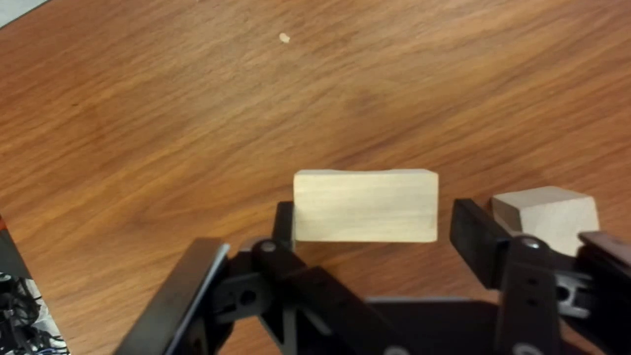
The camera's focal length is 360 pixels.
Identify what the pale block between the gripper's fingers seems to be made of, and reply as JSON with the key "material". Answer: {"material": "wood"}
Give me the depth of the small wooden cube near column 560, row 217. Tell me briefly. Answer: About 13.7 cm from the camera.
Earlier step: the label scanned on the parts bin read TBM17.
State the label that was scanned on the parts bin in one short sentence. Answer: The label scanned on the parts bin was TBM17.
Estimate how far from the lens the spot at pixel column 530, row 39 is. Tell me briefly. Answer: I'd estimate 17.1 cm.
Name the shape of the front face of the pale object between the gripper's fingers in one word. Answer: Rectangle
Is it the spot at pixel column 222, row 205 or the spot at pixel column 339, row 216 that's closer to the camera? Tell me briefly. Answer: The spot at pixel column 339, row 216 is closest.
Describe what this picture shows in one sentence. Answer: A black two-fingered gripper is positioned around a pale wooden block on a brown wood-grain surface, with another smaller block to the right.
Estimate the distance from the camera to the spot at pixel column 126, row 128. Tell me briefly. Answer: Approximately 19.7 cm.
